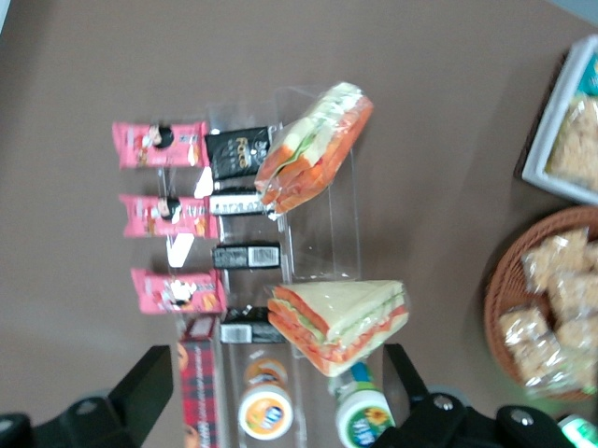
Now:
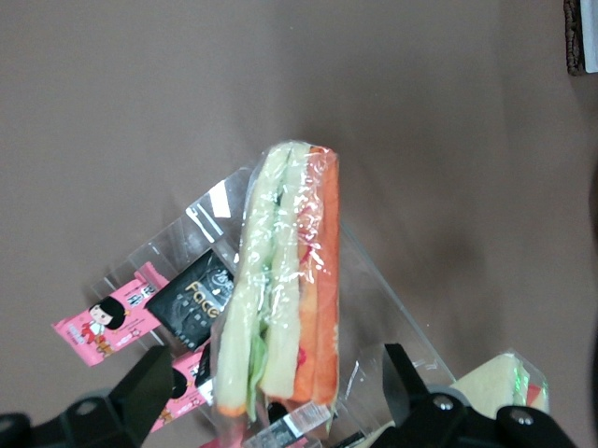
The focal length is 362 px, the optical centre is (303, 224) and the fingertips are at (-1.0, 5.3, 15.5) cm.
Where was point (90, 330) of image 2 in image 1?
[140, 141]
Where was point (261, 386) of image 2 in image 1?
[303, 153]
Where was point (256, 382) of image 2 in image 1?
[301, 150]
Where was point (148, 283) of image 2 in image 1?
[199, 132]
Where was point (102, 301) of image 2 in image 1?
[161, 126]
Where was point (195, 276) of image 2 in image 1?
[247, 135]
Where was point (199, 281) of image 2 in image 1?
[247, 139]
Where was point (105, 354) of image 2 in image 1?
[139, 163]
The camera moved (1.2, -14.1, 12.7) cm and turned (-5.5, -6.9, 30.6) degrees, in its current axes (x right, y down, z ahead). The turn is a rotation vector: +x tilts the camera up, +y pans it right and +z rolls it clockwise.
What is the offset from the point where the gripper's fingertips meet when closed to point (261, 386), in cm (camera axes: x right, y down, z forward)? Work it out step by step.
Same point in image 1: (303, 153)
Lens distortion: small
Without the rotation = (303, 153) rotated by (5.5, 6.9, -30.6) degrees = (299, 116)
Parallax in y = 116 - 386 = -270 px
Pixels from centre = 116 - 224 = -108 px
Depth = (focal length * move down - pixels from centre * move ahead) / parallax = (362 * (-14.1) - (-108) * 12.7) / (-270) = (-5104.2 - (-1371.6)) / (-270) = -3732.6 / (-270) = 13.8 cm
Right of the camera = (x - centre x) * depth / focal length = (261 - 303) * 13.8 / 362 = -1.6 cm
Down from the camera = (y - centre y) * depth / focal length = (386 - 224) * 13.8 / 362 = 6.2 cm
Offset = (right, down, depth) - fingertips = (-1.6, 6.2, 13.8) - (-1.0, 5.3, 15.5) = (-0.6, 0.9, -1.7) cm
Would the fingertips close on that exact spot? yes
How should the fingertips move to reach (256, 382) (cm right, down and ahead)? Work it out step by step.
Same point in image 1: (301, 150)
Lens distortion: small
Without the rotation = (301, 150) rotated by (5.5, 6.9, -30.6) degrees = (296, 115)
Parallax in y = 115 - 382 = -267 px
Pixels from centre = 115 - 224 = -109 px
Depth = (focal length * move down - pixels from centre * move ahead) / parallax = (362 * (-14.1) - (-109) * 12.7) / (-267) = (-5104.2 - (-1384.3)) / (-267) = -3719.9 / (-267) = 13.9 cm
Right of the camera = (x - centre x) * depth / focal length = (256 - 303) * 13.9 / 362 = -1.8 cm
Down from the camera = (y - centre y) * depth / focal length = (382 - 224) * 13.9 / 362 = 6.1 cm
Offset = (right, down, depth) - fingertips = (-1.8, 6.1, 13.9) - (-1.0, 5.3, 15.5) = (-0.8, 0.8, -1.6) cm
Would the fingertips close on that exact spot? yes
